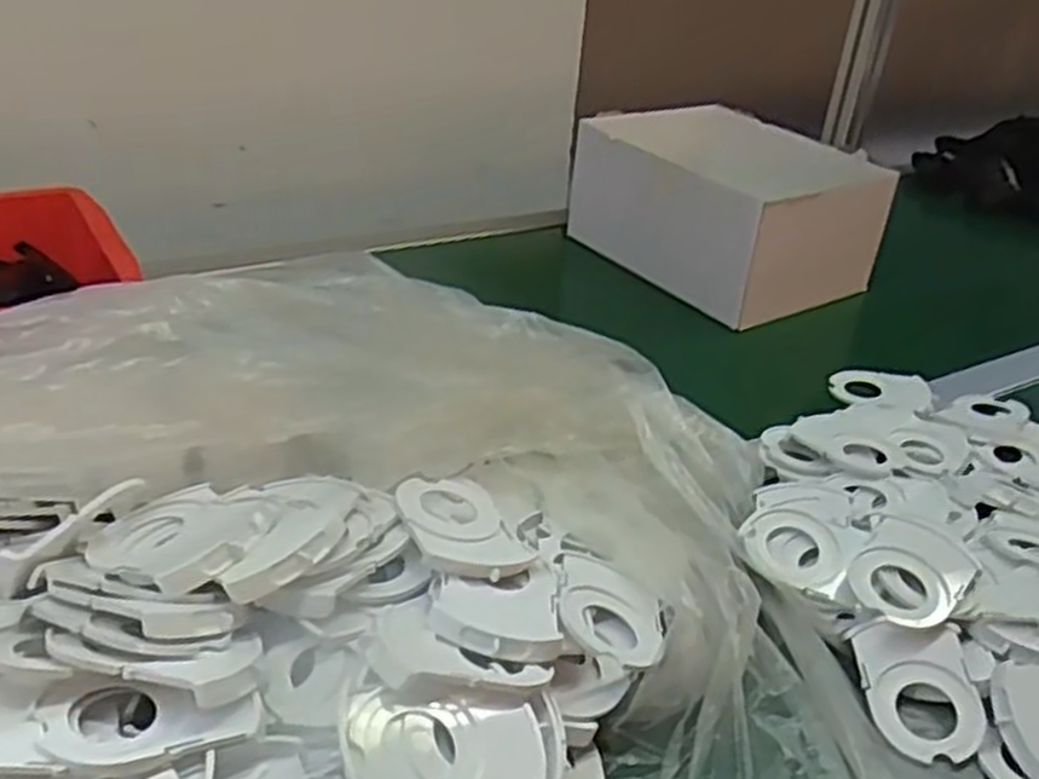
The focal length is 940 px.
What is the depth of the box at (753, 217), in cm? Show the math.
Edge pixels: (574, 157), (876, 259)
Physical span ≈ 30.8 cm
Apparent span = √((876 − 574)² + (259 − 157)²) = 319 px
Depth = focal length × physical span ÷ apparent span = 940 × 30.8 ÷ 319 = 90.8 cm
